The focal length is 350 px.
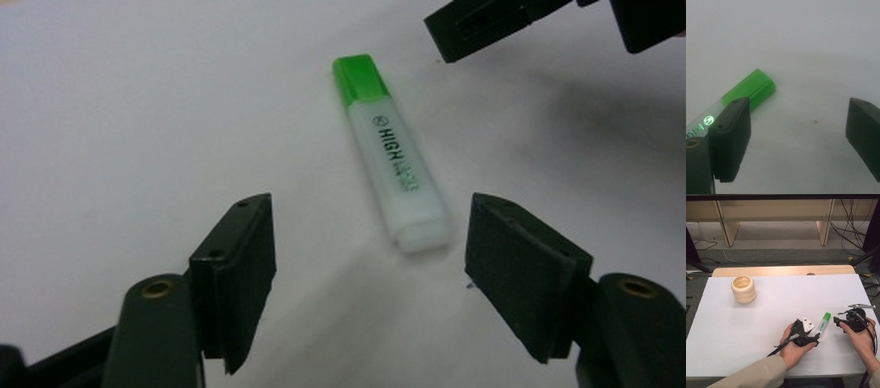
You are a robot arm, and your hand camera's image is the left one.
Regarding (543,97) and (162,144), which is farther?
(543,97)

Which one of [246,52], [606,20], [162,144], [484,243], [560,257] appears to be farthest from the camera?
[606,20]

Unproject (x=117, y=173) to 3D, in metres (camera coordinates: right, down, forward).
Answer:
(-0.111, -0.010, 0.171)

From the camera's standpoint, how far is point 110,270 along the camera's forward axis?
14.1cm

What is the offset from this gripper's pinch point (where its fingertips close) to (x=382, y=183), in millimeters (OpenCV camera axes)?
(8, -12, 42)

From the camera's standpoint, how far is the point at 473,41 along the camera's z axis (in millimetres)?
147

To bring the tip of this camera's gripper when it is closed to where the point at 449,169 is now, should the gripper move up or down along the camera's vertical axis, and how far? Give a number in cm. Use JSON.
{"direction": "up", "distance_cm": 2.0}

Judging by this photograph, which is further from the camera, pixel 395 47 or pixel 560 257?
pixel 395 47

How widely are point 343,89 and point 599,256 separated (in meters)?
0.143

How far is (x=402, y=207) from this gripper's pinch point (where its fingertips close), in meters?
0.037

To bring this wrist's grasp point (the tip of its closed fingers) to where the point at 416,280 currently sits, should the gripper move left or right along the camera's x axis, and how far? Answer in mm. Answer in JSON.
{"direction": "right", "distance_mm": 19}

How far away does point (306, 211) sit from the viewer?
0.519 feet

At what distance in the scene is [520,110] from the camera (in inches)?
7.73

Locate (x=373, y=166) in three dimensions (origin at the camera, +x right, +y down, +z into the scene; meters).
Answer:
(0.014, -0.012, 0.162)

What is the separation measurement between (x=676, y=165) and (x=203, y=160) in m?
0.235

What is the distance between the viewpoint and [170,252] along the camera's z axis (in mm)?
146

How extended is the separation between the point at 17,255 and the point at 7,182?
4.6 cm

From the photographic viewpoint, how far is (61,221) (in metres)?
0.155

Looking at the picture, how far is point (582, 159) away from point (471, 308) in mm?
103

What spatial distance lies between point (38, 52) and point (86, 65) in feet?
0.130

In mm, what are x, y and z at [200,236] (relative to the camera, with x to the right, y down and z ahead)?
(-62, 18, 151)

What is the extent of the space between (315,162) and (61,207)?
11.9 centimetres

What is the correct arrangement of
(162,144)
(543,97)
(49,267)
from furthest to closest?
1. (543,97)
2. (162,144)
3. (49,267)

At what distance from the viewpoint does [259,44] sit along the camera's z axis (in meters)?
0.237

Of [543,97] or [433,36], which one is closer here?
[433,36]

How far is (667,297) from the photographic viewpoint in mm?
60

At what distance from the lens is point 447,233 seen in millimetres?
147
